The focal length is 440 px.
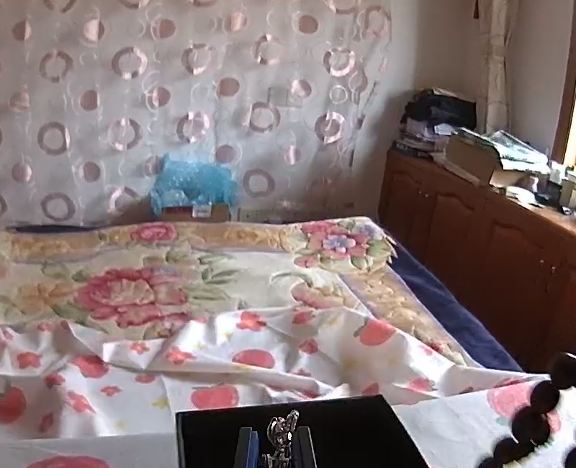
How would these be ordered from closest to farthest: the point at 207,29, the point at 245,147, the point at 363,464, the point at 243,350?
the point at 363,464, the point at 243,350, the point at 207,29, the point at 245,147

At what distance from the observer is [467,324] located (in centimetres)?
104.1

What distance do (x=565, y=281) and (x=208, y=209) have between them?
1412mm

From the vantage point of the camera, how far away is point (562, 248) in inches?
50.03

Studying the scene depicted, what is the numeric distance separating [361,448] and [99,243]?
113.0 cm

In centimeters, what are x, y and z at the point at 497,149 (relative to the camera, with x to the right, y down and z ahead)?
(79.6, -35.8, 155.7)

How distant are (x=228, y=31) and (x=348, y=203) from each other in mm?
1048

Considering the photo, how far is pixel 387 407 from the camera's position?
0.245 meters

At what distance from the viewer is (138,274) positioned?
3.556 ft

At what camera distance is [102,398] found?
620 millimetres

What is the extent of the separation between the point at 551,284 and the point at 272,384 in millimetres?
1103

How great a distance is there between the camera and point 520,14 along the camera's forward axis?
1800mm

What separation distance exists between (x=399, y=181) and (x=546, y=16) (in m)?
1.165

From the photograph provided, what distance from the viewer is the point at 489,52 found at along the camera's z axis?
186.0cm

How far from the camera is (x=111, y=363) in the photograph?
2.373 ft

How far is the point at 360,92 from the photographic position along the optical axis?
207.9 centimetres

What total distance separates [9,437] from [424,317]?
92.6 centimetres

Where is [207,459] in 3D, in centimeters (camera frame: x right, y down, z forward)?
(-4.6, 12.6, 22.5)

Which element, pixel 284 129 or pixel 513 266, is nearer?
pixel 513 266

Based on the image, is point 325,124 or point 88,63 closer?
point 88,63

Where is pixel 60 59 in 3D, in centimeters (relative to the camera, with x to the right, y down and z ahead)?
(-93.7, -79.7, 161.9)

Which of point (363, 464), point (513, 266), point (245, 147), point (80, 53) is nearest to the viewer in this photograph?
point (363, 464)

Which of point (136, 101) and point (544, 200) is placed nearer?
point (544, 200)
